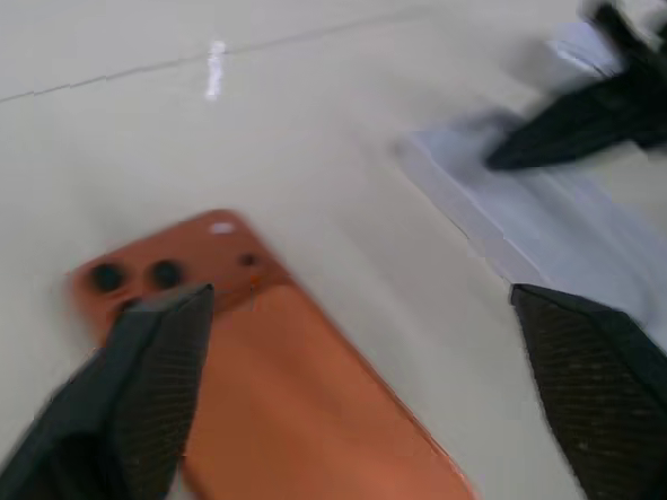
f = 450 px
### what is distance of the point at (623, 404) to the camera
A) 4.3 cm B) 6.4 cm
B)

### The point at (151, 277) closer than the point at (595, 398)?
A) Yes B) No
B)

### what's the real distance the point at (623, 404) to the point at (106, 356)
A) 7.6 cm B) 5.0 cm
A)

### In three-dimensional space, how far apart are the point at (196, 369) and the point at (151, 277)?
A) 18.5 cm B) 9.4 cm
B)

### Give the depth of the point at (196, 369) relative to the camera.
A) 8.6 cm B) 4.1 cm C) 18.2 cm D) 38.7 cm
A)

